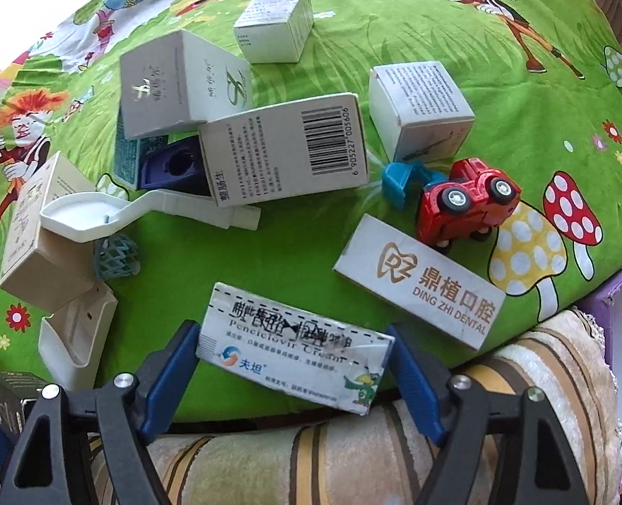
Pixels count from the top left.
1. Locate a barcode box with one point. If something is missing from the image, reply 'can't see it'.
285,150
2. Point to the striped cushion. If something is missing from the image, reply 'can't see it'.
289,477
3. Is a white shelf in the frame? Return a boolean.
False
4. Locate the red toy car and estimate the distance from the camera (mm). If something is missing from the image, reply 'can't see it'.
464,205, 102mm
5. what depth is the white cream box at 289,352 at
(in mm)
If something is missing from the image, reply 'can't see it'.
100mm.
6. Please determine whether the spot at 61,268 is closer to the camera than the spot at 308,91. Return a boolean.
True
